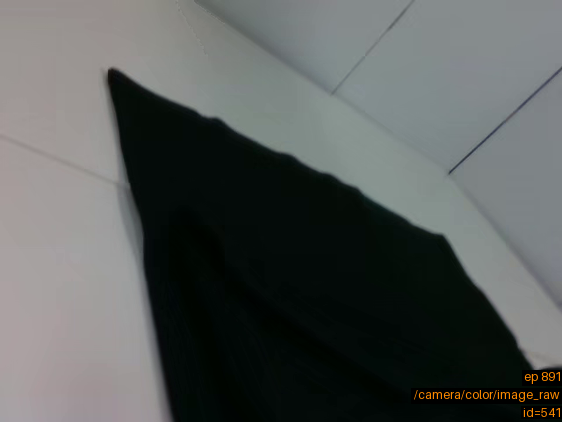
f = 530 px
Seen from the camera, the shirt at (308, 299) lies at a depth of 38.8 centimetres.
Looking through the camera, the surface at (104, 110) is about 40.5 centimetres away.
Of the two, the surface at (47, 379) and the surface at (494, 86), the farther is the surface at (494, 86).
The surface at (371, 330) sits 41.9 centimetres from the camera.
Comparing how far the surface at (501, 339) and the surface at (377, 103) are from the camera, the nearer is the surface at (501, 339).
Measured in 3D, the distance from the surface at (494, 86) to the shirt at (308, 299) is 85.9 centimetres.
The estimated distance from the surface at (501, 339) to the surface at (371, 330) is 25.2 centimetres.
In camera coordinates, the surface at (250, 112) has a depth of 61.4 centimetres.
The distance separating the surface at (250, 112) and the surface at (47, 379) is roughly 44.1 centimetres.
